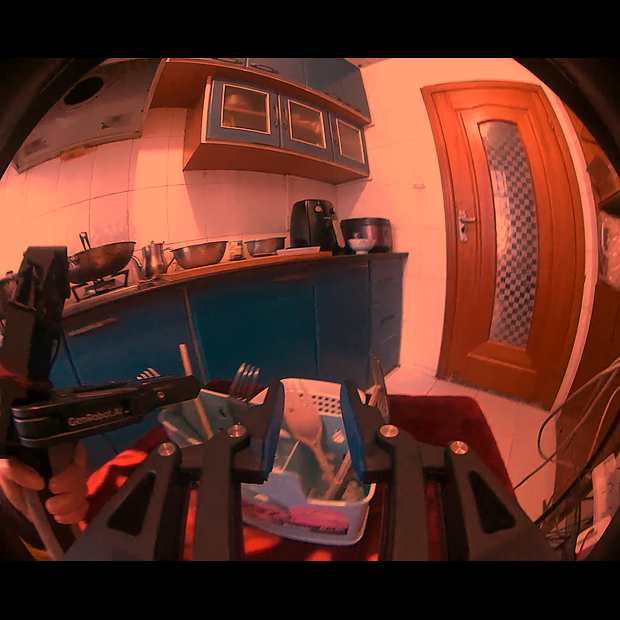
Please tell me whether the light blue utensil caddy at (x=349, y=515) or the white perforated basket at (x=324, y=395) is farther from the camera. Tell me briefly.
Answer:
The white perforated basket, it's more distant.
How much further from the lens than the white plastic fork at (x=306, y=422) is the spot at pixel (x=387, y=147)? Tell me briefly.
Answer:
39.2in, approximately.
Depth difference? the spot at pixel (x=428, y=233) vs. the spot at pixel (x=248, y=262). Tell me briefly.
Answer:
Depth difference is 20.9in.
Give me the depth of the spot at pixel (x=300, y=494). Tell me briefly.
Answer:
The spot at pixel (x=300, y=494) sits about 5.3in away.
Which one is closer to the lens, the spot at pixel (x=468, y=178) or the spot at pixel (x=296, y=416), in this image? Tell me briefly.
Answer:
The spot at pixel (x=296, y=416) is closer.
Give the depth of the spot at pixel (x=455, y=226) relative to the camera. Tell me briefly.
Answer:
About 42.1in from the camera.
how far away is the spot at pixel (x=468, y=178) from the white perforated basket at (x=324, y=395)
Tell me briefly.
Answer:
The distance is about 54.2in.
